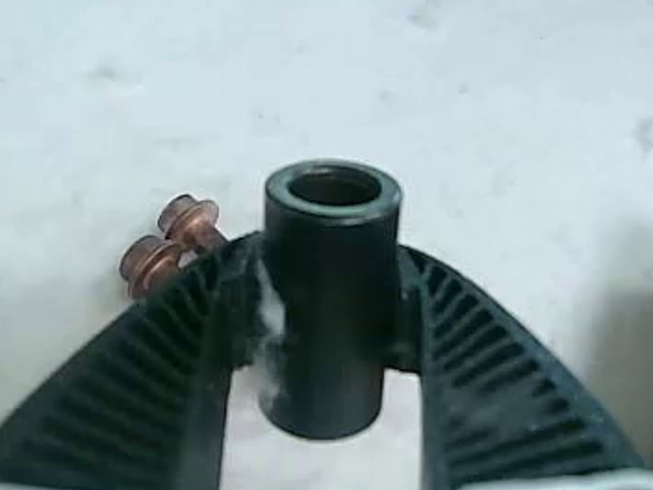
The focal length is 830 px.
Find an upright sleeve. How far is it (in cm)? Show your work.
Location: (332, 314)
Opposite edges: (318, 438), (339, 160)
Apparent size = √((339 − 318)² + (438 − 160)²) = 279 px
Physical size ≈ 4.3 cm
Distance = focal length × physical size / apparent size = 830 × 4.3 / 279 = 12.8 cm
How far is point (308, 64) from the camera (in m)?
0.350
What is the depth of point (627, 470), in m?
0.084
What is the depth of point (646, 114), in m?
0.362
